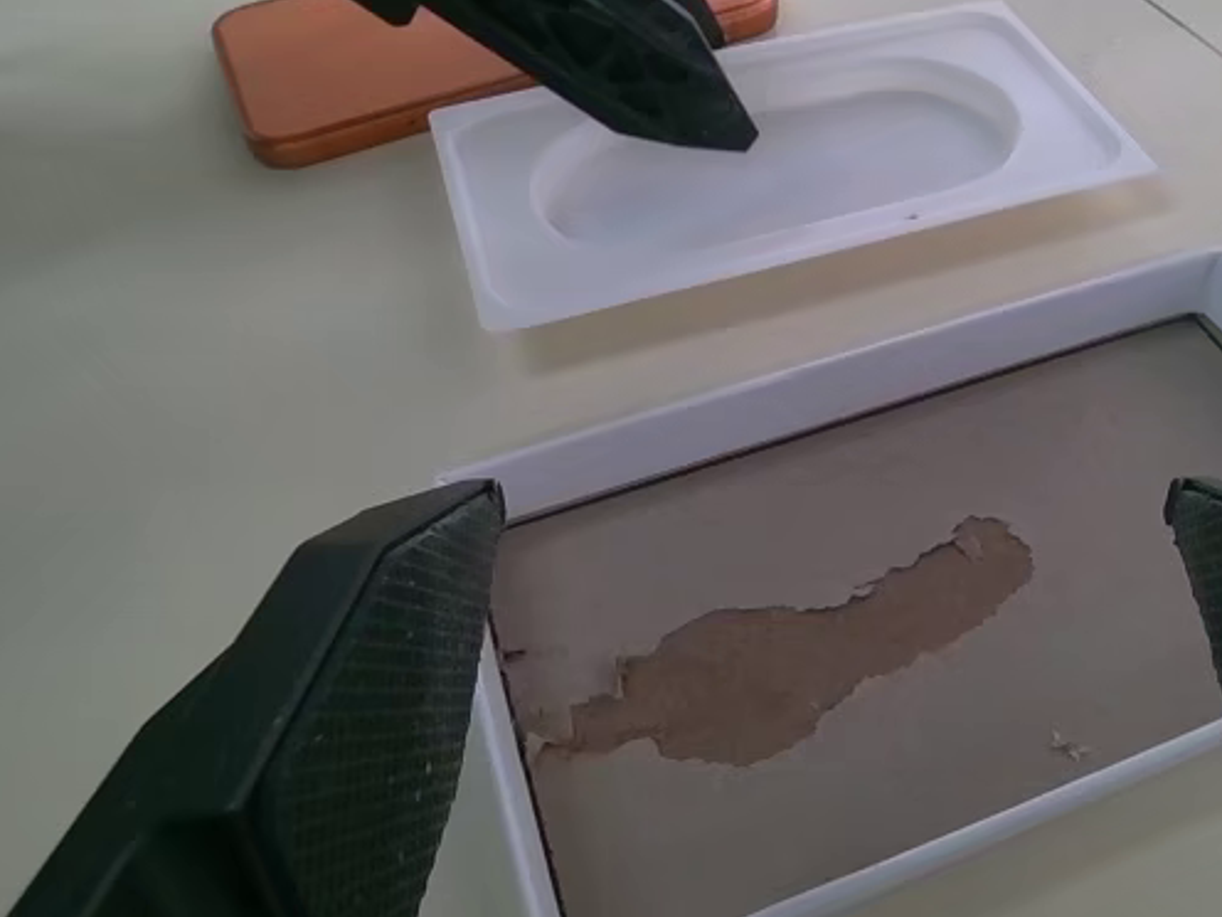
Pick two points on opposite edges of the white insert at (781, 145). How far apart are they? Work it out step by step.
Actual span ≈ 18.2 cm
Edge pixels: (456, 225), (1071, 75)
Span in pixels = √((1071 - 456)² + (225 - 75)²) = 633 px
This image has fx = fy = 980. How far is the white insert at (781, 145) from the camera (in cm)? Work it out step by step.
Distance from the camera = focal length × actual span / span in pixels = 980 × 18.2 / 633 = 28.2 cm
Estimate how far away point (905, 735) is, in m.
0.170
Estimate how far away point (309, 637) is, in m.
0.065
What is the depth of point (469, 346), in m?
0.235
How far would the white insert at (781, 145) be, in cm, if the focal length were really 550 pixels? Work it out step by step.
Distance from the camera = focal length × actual span / span in pixels = 550 × 18.2 / 633 = 15.8 cm
